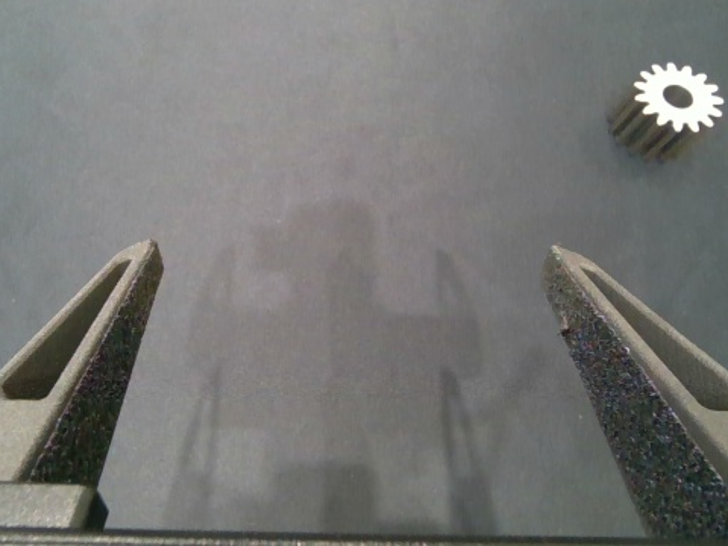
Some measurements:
Q1. Am I right that the small gear is wider than 6 centimetres? Answer yes or no.
A1. no

